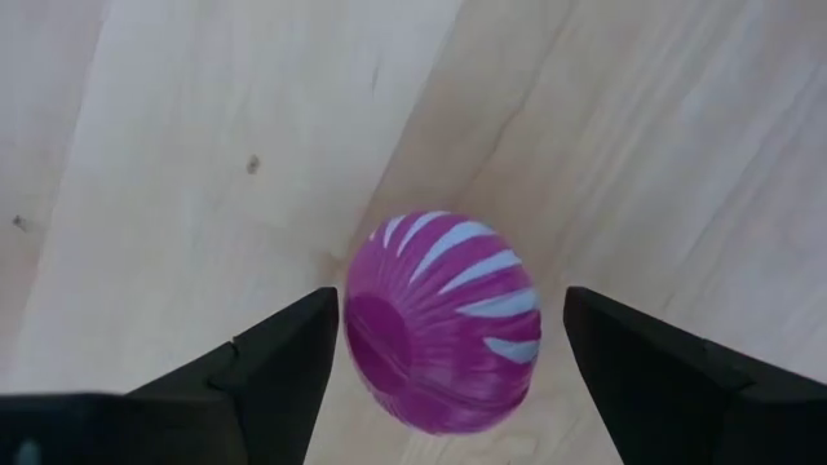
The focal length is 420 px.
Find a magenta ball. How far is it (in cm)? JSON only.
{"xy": [442, 320], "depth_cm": 9.1}
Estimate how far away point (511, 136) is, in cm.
12.2
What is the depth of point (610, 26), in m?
0.114
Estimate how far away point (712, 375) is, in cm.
6.1
